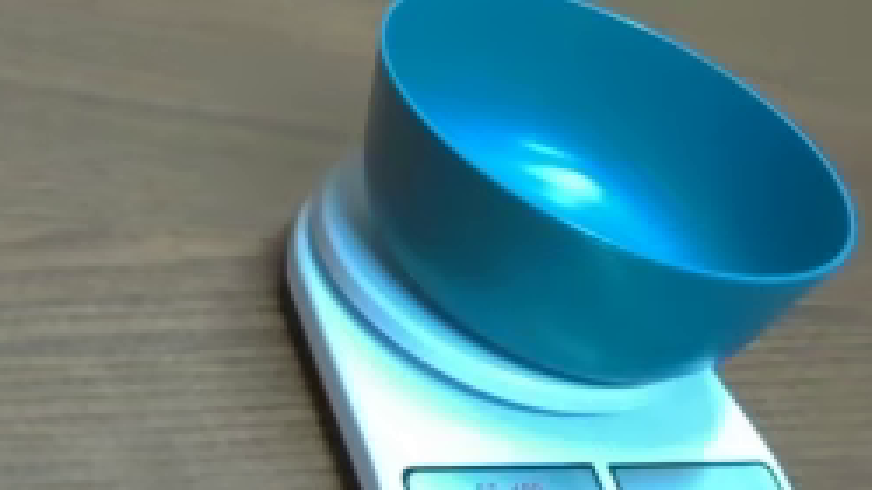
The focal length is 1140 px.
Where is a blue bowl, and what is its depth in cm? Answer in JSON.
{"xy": [558, 120], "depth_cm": 45.0}
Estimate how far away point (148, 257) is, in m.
0.39
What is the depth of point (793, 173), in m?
0.41
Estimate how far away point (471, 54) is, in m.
0.43
